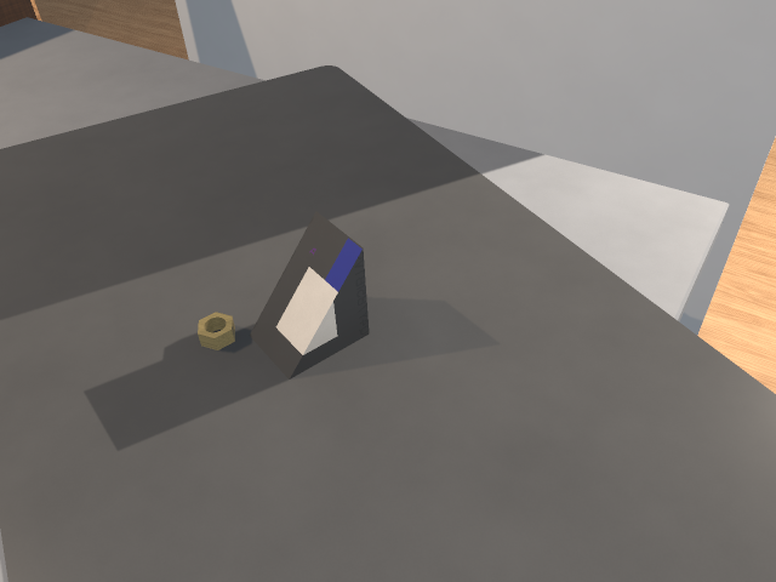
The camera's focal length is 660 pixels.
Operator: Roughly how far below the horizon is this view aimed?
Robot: Approximately 41 deg.
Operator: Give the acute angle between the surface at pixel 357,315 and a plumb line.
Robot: Approximately 0 deg.
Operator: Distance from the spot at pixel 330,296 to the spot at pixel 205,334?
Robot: Approximately 3.1 inches.
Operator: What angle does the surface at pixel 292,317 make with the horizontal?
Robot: Approximately 49 deg.
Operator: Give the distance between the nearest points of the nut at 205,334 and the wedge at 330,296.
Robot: Approximately 0.3 inches.
